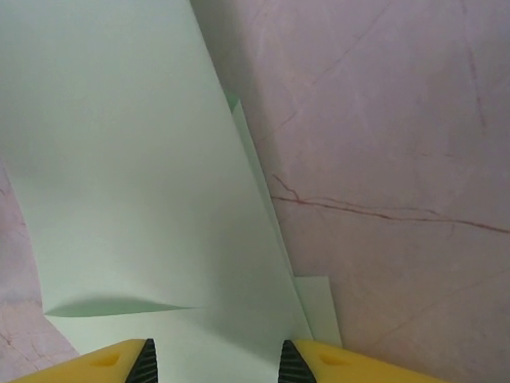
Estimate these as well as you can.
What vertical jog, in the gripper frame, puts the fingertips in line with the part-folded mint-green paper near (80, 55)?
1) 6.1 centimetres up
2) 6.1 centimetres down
1) 6.1 centimetres up

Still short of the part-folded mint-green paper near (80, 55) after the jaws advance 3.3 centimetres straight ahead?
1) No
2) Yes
2) Yes

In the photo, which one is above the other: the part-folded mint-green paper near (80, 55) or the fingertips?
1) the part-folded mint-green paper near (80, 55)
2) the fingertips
1) the part-folded mint-green paper near (80, 55)

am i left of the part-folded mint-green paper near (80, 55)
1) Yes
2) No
2) No

